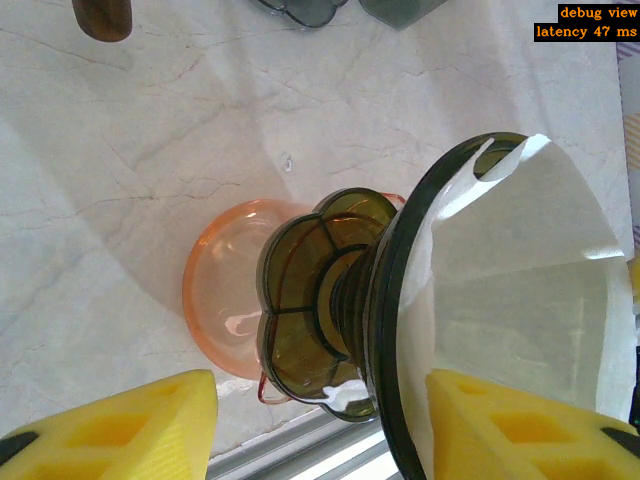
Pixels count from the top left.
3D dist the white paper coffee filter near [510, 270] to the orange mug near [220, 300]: 6.1 in
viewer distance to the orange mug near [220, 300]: 8.9 in
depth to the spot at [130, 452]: 2.3 in
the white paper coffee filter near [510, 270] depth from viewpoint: 4.9 in
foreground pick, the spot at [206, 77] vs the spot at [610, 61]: The spot at [206, 77]
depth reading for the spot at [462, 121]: 14.2 in
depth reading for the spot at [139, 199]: 8.0 in
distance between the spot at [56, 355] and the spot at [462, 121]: 13.9 in
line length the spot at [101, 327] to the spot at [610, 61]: 28.0 in
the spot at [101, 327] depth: 7.6 in
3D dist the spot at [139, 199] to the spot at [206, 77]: 3.2 in
